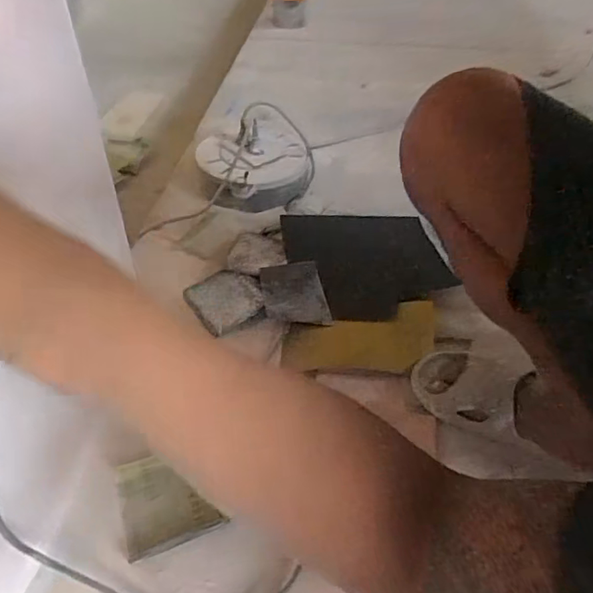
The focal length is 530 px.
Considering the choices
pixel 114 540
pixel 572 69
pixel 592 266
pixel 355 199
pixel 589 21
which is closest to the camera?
pixel 592 266

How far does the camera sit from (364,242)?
36.23 inches

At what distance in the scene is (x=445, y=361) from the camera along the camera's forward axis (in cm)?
72.6

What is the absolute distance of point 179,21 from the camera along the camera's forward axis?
2.11m

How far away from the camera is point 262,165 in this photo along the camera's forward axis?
1020 mm

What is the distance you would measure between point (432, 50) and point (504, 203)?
4.393 ft

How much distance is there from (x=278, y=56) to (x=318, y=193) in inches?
26.49

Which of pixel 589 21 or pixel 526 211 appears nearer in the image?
pixel 526 211

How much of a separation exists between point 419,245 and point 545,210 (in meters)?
0.44

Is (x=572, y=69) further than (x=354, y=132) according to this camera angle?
Yes

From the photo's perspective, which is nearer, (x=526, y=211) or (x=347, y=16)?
(x=526, y=211)

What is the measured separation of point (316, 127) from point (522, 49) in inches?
30.11

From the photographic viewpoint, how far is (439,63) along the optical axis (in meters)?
1.55

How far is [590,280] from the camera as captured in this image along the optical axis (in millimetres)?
480

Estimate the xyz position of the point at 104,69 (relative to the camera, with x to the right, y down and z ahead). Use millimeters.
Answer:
(-618, -729, 1711)

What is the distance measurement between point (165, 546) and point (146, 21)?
6.575ft

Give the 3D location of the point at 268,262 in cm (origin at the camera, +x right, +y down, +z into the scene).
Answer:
(-4.7, -5.6, 88.5)

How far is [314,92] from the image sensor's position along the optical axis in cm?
141.0

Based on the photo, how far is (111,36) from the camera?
75.86 inches

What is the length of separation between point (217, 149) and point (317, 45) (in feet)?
2.49

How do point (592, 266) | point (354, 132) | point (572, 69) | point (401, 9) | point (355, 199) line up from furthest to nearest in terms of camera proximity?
point (401, 9), point (572, 69), point (354, 132), point (355, 199), point (592, 266)

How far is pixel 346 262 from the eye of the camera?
900 mm

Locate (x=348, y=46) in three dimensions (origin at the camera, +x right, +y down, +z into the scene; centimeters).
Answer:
(15.9, -76.9, 164.2)
